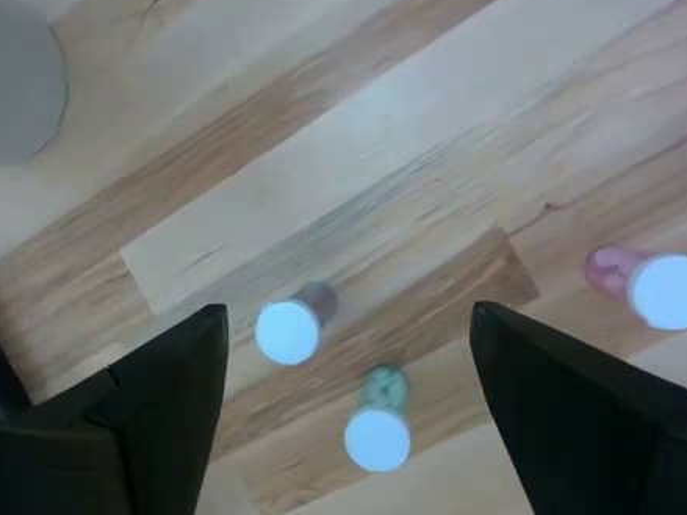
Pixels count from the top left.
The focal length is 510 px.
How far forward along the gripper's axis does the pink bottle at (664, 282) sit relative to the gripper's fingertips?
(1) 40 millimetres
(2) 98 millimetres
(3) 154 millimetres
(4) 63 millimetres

(4) 63 millimetres

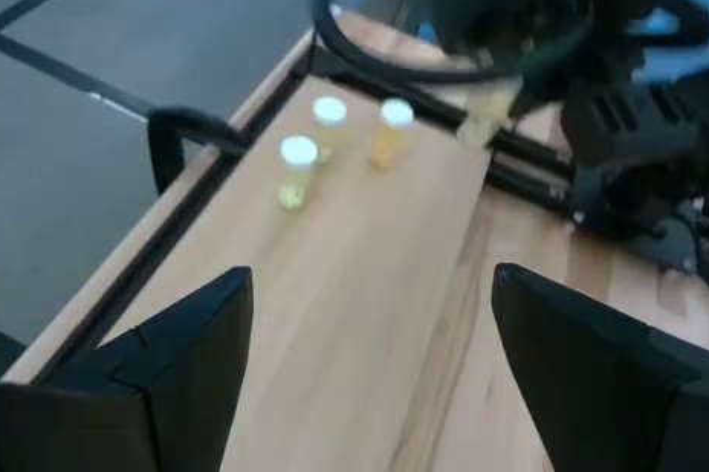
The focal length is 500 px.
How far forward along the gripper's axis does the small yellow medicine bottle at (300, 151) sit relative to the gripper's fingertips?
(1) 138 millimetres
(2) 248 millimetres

(2) 248 millimetres

